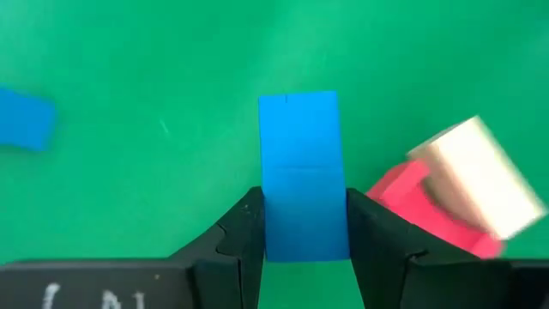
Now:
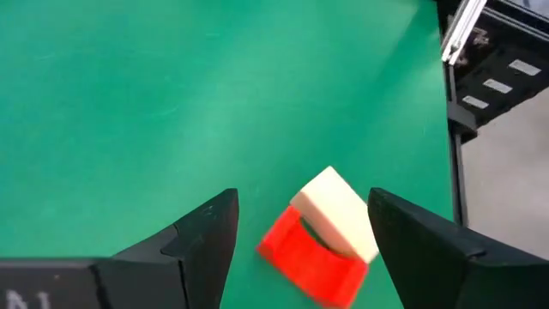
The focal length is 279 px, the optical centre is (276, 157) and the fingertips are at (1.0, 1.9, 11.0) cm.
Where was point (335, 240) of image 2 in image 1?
[464, 207]
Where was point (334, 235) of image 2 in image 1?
[464, 202]
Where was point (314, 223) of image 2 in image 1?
[440, 186]
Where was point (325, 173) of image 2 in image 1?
[466, 126]
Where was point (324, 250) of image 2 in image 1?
[446, 217]
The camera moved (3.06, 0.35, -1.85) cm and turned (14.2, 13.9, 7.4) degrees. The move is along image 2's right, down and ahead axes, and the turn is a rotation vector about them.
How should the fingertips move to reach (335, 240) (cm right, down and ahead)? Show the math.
Match in image 1: (464, 207)
Lens distortion: small
Corrected for the turn = (464, 207) rotated by (-14.2, -13.9, -7.4) degrees = (395, 252)
Disparity in x = 395 − 335 = 60 px
Pixels from centre = 395 − 276 = 119 px
Depth = (focal length × move right − pixels from centre × move ahead) ÷ disparity = (279 × 3.06 − 119 × (-1.85)) ÷ 60 = (853.74 − (-220.15)) ÷ 60 = 1073.89 ÷ 60 = 17.9 cm
Right of the camera = (x − centre x) × depth ÷ focal length = (335 − 276) × 17.9 ÷ 279 = 3.8 cm
Down from the camera = (y − centre y) × depth ÷ focal length = (240 − 157) × 17.9 ÷ 279 = 5.3 cm
Offset = (right, down, depth) − fingertips = (3.8, 5.3, 17.9) − (1.0, 1.9, 11.0) = (2.8, 3.4, 6.9) cm
Between the fingers? no
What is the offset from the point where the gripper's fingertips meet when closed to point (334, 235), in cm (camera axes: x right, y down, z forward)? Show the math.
Match in image 1: (464, 202)
Lens distortion: small
Corrected for the turn = (464, 202) rotated by (-14.2, -13.9, -7.4) degrees = (394, 247)
Disparity in x = 394 − 334 = 60 px
Pixels from centre = 394 − 276 = 118 px
Depth = (focal length × move right − pixels from centre × move ahead) ÷ disparity = (279 × 3.06 − 118 × (-1.85)) ÷ 60 = (853.74 − (-218.3)) ÷ 60 = 1072.04 ÷ 60 = 17.9 cm
Right of the camera = (x − centre x) × depth ÷ focal length = (334 − 276) × 17.9 ÷ 279 = 3.7 cm
Down from the camera = (y − centre y) × depth ÷ focal length = (235 − 157) × 17.9 ÷ 279 = 5.0 cm
Offset = (right, down, depth) − fingertips = (3.7, 5.0, 17.9) − (1.0, 1.9, 11.0) = (2.7, 3.1, 6.9) cm
Between the fingers? no
